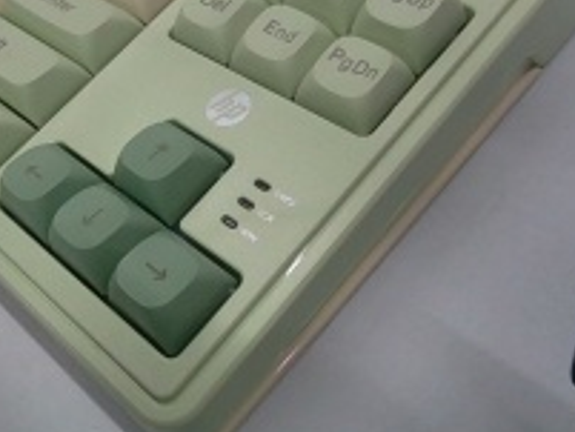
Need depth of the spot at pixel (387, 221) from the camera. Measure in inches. 5.2 inches
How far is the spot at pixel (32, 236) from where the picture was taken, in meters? 0.124 meters
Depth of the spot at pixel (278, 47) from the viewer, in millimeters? 133 millimeters
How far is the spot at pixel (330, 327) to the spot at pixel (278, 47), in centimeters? 6.0 centimeters
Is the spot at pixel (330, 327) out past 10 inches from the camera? no
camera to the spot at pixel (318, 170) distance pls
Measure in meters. 0.123 meters
